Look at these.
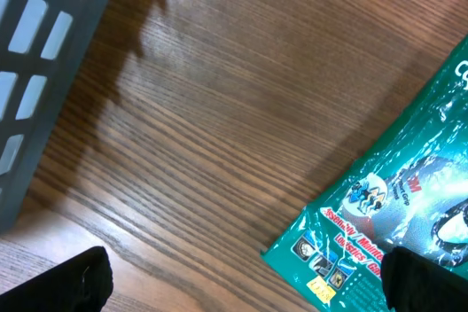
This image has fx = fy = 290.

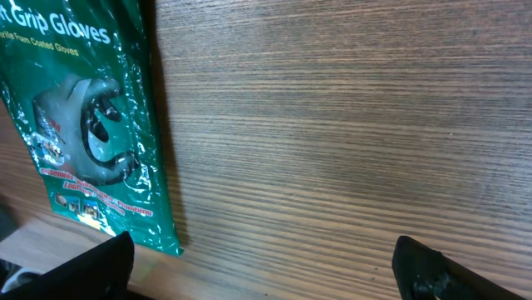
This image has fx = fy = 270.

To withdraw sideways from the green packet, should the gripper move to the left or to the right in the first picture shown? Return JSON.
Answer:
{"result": "left"}
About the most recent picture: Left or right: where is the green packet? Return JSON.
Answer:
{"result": "left"}
